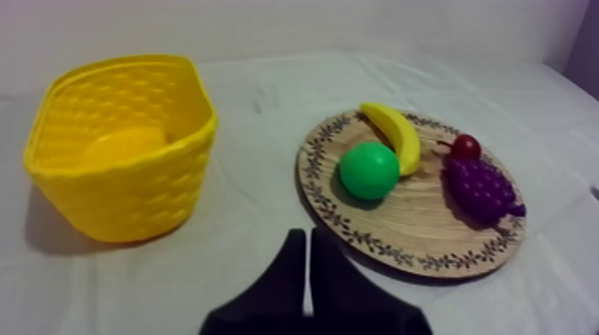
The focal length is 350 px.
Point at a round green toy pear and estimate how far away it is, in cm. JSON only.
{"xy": [369, 164], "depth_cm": 37.2}
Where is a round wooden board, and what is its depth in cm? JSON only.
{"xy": [410, 229], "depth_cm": 37.3}
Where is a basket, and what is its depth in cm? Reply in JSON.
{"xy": [121, 137], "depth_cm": 44.0}
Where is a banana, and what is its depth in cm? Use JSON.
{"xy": [388, 118], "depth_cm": 49.1}
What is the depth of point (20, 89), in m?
0.509
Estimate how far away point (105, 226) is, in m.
0.283
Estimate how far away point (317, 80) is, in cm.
63.4
